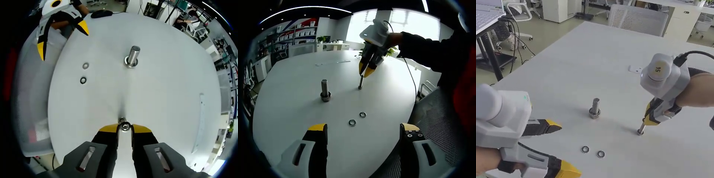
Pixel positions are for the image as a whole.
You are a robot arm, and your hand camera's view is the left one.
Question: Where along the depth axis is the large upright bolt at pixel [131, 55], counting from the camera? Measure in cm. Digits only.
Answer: 15.9

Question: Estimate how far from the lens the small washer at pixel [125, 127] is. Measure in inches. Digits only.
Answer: 4.7

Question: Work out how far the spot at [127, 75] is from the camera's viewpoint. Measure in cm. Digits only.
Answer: 19.8

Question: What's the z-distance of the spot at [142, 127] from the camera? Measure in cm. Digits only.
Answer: 9.4

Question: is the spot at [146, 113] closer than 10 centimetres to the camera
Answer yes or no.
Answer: no

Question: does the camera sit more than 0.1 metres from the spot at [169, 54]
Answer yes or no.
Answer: yes

